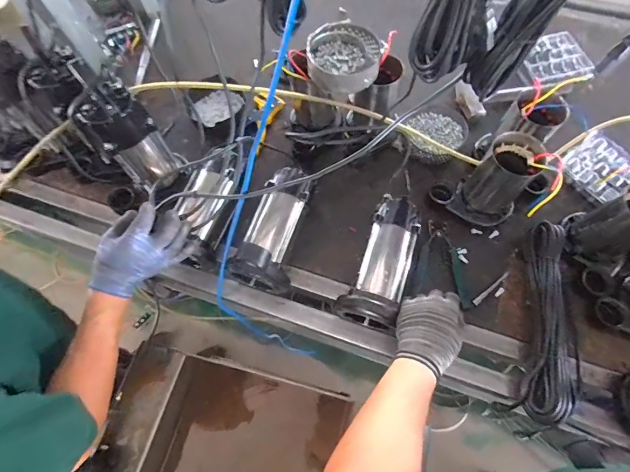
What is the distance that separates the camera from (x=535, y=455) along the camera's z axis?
1.184 m

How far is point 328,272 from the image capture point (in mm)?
775

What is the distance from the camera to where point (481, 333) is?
0.634 meters

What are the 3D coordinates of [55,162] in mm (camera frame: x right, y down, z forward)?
(-556, -157, 753)

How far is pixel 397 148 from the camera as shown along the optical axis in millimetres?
802

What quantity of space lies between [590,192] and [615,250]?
0.435 feet

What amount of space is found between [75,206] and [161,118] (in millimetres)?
296

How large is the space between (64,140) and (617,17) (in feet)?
4.326

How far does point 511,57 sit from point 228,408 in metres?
1.025

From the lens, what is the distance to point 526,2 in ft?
1.235

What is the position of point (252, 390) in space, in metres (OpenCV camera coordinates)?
(-0.185, 0.455, 1.031)

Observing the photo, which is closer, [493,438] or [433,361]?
[433,361]

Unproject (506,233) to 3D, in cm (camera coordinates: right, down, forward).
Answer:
(39.0, -0.6, 71.3)

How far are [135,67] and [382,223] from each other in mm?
794

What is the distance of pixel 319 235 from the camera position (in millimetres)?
776

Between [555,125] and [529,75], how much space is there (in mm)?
312

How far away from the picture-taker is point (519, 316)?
2.156 ft

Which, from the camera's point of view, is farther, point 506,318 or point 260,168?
point 260,168

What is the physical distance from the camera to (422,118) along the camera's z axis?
32.24 inches

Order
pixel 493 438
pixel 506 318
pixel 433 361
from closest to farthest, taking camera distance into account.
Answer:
pixel 433 361 → pixel 506 318 → pixel 493 438

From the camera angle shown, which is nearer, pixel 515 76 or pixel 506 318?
pixel 506 318

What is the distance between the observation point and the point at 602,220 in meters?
0.696

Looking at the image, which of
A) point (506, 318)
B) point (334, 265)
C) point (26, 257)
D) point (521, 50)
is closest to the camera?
point (521, 50)
